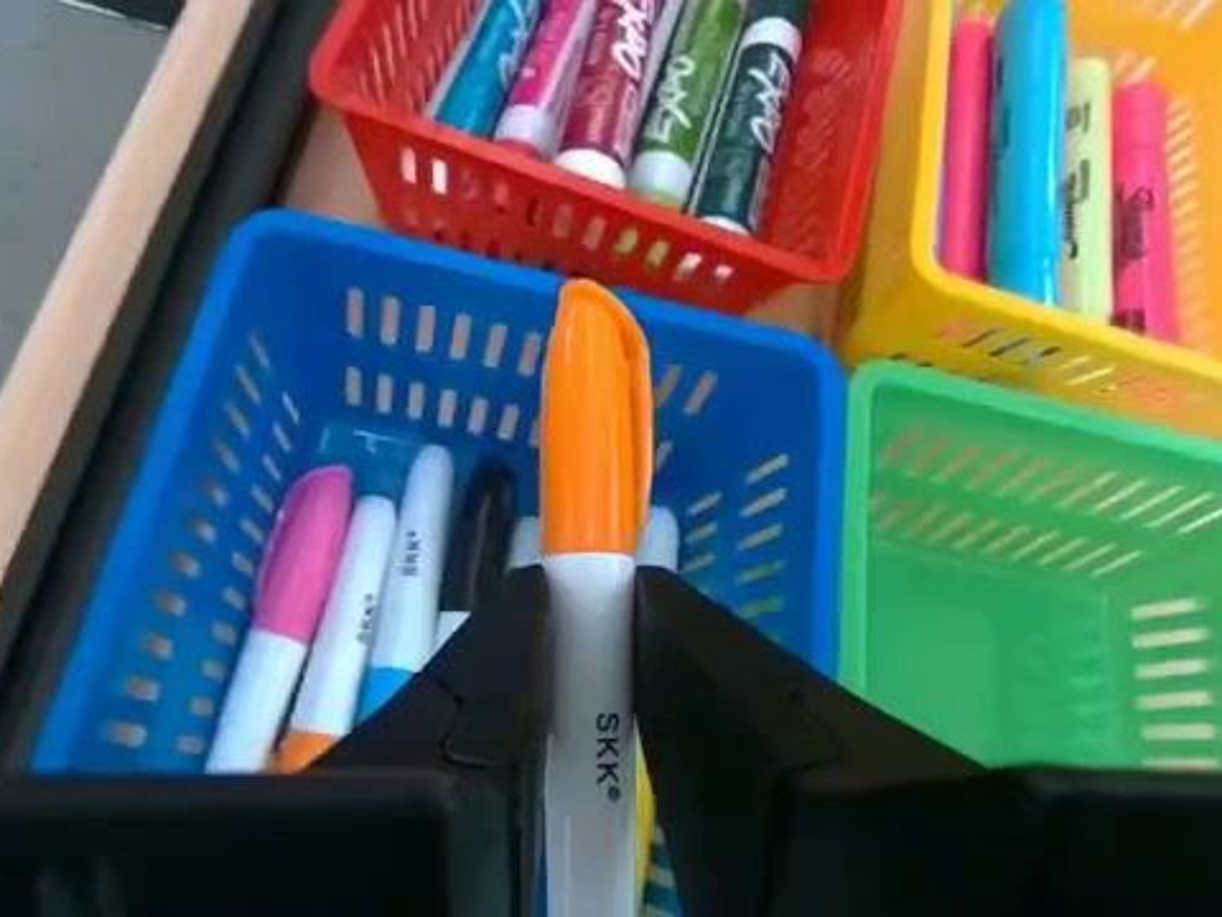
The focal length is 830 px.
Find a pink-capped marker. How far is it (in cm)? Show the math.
Location: (306, 536)
Endpoints: (256, 612), (317, 631)
Size in pixels = sqrt((317 - 256)^2 + (631 - 612)^2) = 64 px
Real size ≈ 1.2 cm
Depth = focal length * real size / size in pixels = 830 * 1.2 / 64 = 15.6 cm
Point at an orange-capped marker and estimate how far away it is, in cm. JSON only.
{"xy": [596, 370], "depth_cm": 10.6}
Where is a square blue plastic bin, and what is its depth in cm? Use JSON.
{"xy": [365, 347], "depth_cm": 16.7}
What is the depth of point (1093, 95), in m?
0.244
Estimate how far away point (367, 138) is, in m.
0.167
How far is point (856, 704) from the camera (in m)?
0.069
